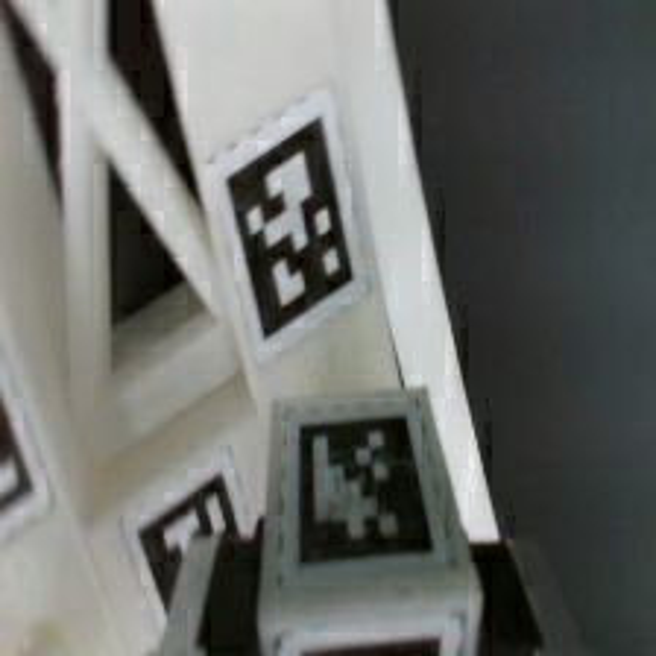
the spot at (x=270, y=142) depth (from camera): 12.2 centimetres
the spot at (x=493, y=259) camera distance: 20.1 centimetres
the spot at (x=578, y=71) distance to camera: 19.0 centimetres
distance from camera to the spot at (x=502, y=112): 19.0 centimetres
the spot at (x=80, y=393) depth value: 12.6 centimetres
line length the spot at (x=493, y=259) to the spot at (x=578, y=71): 5.3 centimetres
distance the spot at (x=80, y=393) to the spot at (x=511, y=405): 17.6 centimetres
